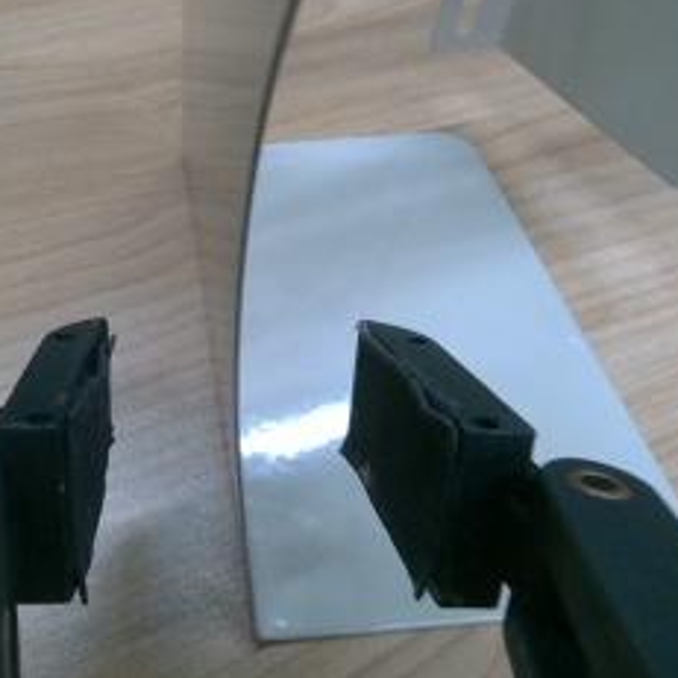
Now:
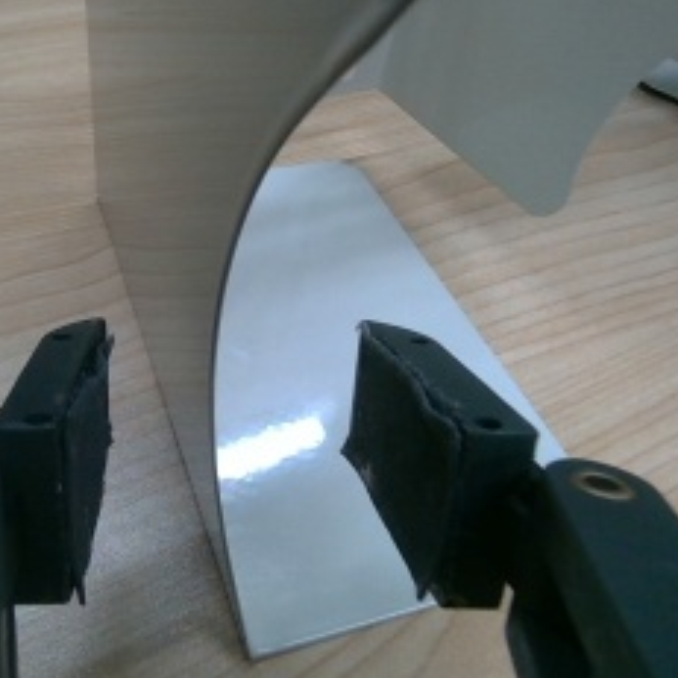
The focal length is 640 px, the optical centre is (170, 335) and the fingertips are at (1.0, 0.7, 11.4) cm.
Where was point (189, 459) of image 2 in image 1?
[230, 443]
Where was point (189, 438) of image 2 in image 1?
[230, 422]
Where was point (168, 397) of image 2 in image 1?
[219, 374]
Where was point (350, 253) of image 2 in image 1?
[436, 230]
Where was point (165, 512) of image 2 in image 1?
[206, 498]
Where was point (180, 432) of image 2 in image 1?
[226, 414]
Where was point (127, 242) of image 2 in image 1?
[172, 213]
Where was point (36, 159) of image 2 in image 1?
[77, 127]
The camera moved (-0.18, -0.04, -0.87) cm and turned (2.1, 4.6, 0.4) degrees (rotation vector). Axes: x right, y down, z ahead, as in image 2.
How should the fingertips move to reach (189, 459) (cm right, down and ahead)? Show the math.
Match in image 1: (230, 443)
Lens distortion: small
With the camera's turn undone = (230, 443) rotated by (-2.1, -4.6, -0.4) degrees = (180, 467)
Shift in x = 180 − 189 = -9 px, too small to triangulate
Depth ≈ 13.1 cm
Right of the camera = (x − centre x) × depth / focal length = (189 − 170) × 13.1 / 640 = 0.4 cm
Down from the camera = (y − centre y) × depth / focal length = (459 − 335) × 13.1 / 640 = 2.5 cm
Offset = (right, down, depth) − fingertips = (0.4, 2.5, 13.1) − (1.0, 0.7, 11.4) = (-0.6, 1.8, 1.7) cm
Between the fingers? no
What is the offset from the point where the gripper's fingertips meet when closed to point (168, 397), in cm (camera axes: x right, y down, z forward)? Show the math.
Match in image 1: (219, 374)
Lens distortion: small
With the camera's turn undone = (219, 374) rotated by (-2.1, -4.6, -0.4) degrees = (168, 397)
Shift in x = 168 − 168 = 0 px, too small to triangulate
Depth ≈ 14.0 cm
Right of the camera = (x − centre x) × depth / focal length = (168 − 170) × 14.0 / 640 = 0.0 cm
Down from the camera = (y − centre y) × depth / focal length = (397 − 335) × 14.0 / 640 = 1.4 cm
Offset = (right, down, depth) − fingertips = (0.0, 1.4, 14.0) − (1.0, 0.7, 11.4) = (-1.0, 0.7, 2.6) cm
Between the fingers? no
